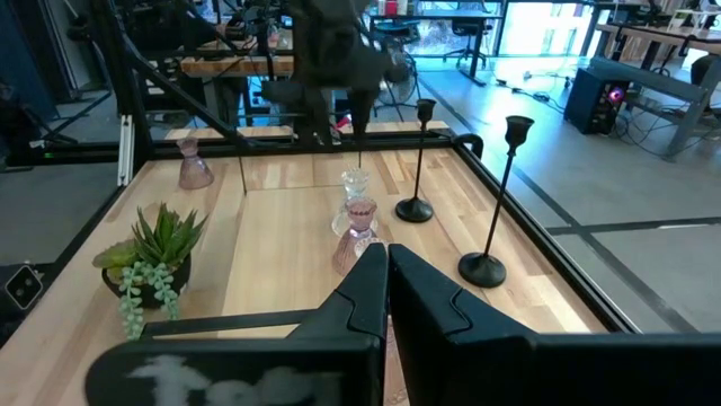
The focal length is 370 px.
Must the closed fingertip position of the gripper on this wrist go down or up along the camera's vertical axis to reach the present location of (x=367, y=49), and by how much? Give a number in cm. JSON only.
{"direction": "up", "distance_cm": 18.3}

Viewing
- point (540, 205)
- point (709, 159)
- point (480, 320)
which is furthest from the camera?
point (709, 159)

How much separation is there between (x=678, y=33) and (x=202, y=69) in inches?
131.74

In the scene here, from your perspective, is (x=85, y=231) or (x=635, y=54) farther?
(x=635, y=54)

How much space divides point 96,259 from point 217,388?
51.6 cm

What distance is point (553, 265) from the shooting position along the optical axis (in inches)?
21.88

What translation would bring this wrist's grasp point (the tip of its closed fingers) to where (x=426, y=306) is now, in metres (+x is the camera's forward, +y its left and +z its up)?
(-0.039, -0.003, -0.001)

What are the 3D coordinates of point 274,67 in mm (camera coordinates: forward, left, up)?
(1597, 362, 596)

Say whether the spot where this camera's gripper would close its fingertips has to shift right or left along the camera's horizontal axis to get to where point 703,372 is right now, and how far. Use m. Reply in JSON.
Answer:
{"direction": "right", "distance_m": 0.023}

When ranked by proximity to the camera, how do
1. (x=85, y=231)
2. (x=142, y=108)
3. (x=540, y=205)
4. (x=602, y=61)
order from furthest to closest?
(x=602, y=61) > (x=540, y=205) > (x=142, y=108) > (x=85, y=231)

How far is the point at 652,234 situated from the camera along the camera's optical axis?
2.048 meters

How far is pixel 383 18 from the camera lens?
11.820 ft

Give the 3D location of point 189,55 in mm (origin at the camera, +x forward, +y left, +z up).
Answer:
(1683, 773, 683)

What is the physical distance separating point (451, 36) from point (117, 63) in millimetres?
4302

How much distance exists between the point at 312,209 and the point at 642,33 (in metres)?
3.483

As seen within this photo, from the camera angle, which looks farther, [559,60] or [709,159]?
[559,60]

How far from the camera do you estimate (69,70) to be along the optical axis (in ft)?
11.456

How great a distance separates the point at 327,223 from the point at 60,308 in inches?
14.38

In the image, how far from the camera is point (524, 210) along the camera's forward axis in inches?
25.97

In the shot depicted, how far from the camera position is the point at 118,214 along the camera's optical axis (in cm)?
64.6

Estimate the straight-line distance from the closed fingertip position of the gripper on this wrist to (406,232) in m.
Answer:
0.519

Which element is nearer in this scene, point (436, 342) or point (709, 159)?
point (436, 342)

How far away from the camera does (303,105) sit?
415mm

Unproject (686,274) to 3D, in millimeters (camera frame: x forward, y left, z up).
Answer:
(1780, -1613, -345)

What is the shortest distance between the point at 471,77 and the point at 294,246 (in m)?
4.649

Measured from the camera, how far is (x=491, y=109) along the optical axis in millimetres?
3670

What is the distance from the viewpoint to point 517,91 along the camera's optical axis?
13.835 ft
